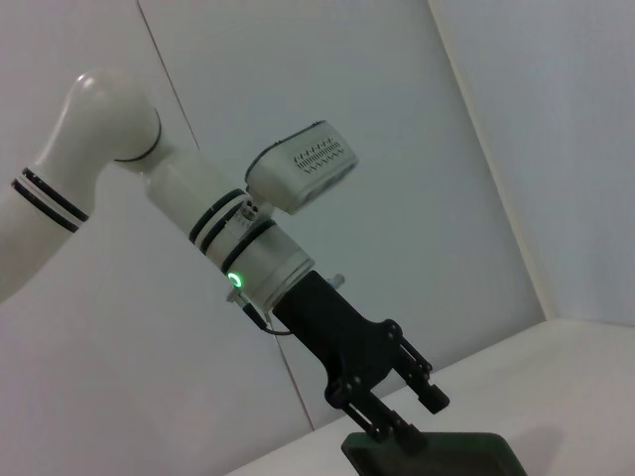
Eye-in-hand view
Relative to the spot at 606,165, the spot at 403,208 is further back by 183 mm.
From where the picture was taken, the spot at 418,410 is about 741 mm away.
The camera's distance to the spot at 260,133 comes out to 838 mm.
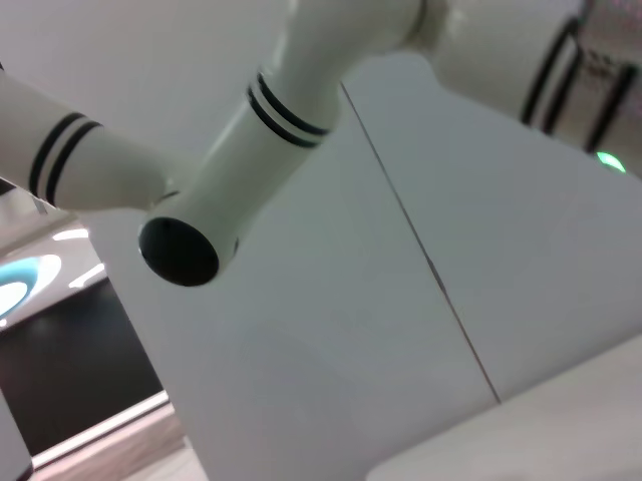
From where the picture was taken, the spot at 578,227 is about 819 mm away.
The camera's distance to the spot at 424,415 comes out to 834 mm.
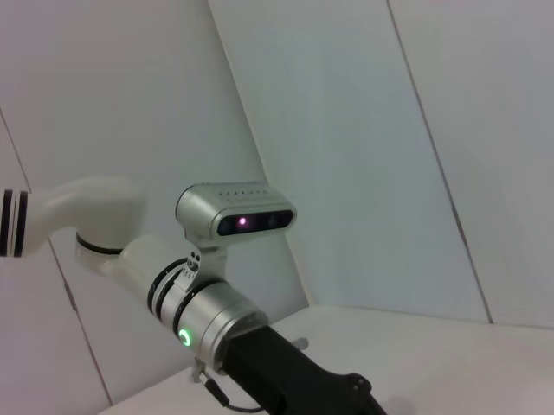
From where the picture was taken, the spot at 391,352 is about 671 mm away.
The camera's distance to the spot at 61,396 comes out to 814 mm.
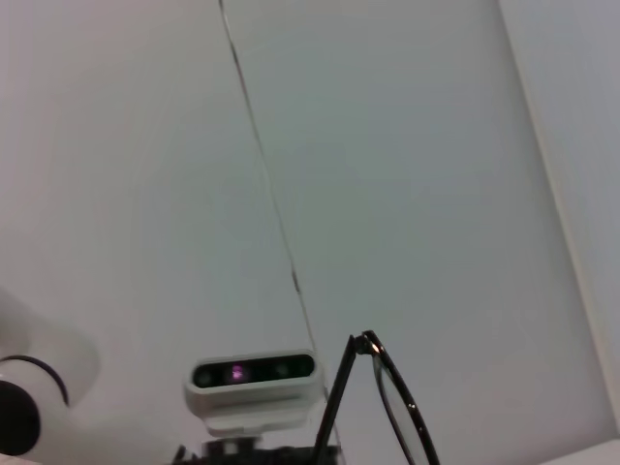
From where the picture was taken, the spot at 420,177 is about 841 mm away.
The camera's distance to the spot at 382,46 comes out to 834 mm.
